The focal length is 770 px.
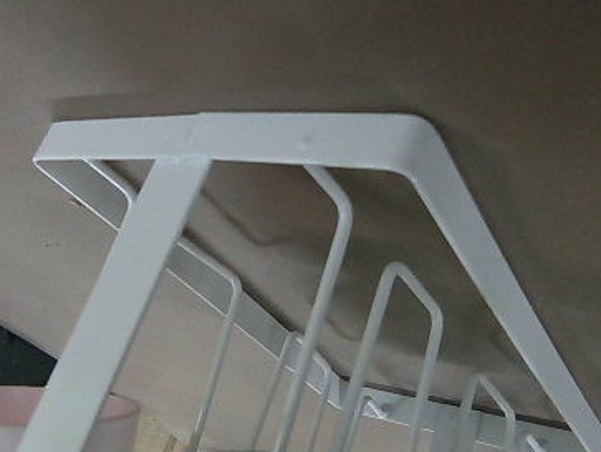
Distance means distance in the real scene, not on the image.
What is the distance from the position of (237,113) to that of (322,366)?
0.679 feet

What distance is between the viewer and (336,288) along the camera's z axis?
0.931ft

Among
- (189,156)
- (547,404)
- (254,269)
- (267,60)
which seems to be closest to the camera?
(267,60)

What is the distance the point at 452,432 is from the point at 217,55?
242mm

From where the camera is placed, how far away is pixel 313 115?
0.595 feet

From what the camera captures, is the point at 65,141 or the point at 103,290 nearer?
the point at 103,290

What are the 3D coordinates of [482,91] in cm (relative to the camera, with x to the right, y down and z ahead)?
(3.6, -2.7, 15.4)

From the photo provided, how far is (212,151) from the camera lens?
0.629ft

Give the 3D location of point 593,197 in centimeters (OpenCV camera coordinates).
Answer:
(6.5, -0.6, 17.4)

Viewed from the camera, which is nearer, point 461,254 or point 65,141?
point 461,254

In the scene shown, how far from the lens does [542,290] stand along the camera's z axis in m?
0.225

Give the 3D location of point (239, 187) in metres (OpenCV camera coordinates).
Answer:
(-0.019, -0.012, 0.235)

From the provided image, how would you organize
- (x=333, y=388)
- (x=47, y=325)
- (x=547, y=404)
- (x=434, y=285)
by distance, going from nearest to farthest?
(x=434, y=285)
(x=547, y=404)
(x=333, y=388)
(x=47, y=325)

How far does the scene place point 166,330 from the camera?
0.440m

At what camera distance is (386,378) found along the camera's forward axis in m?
0.369

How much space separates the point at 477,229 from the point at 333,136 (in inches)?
1.81

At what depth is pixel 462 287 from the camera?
0.243 meters

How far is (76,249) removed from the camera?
355 millimetres

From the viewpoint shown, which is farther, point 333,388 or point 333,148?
point 333,388

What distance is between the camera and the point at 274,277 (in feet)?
0.974

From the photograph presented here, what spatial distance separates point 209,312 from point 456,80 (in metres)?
0.240

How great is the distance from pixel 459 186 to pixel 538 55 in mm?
47

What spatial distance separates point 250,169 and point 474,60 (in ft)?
0.293
